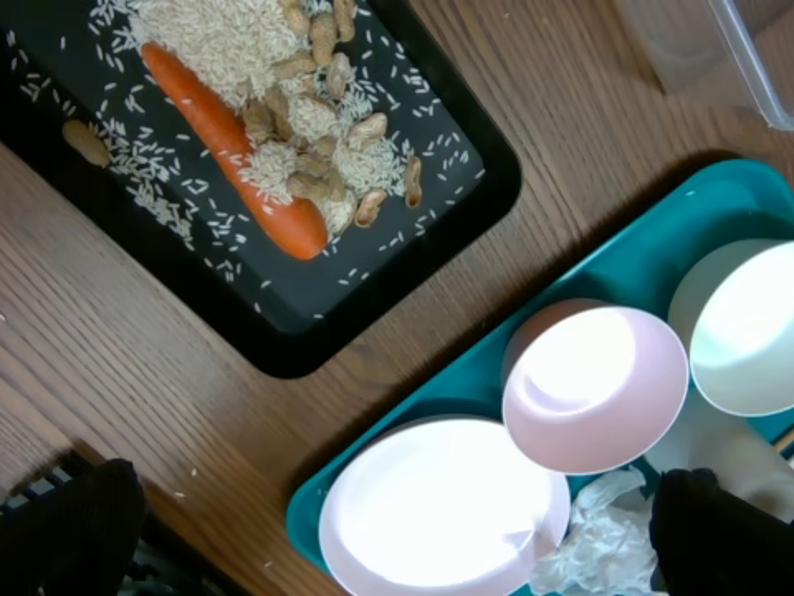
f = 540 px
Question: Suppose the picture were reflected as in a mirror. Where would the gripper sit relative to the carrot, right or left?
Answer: Left.

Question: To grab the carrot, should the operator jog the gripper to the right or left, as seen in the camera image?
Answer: Left.

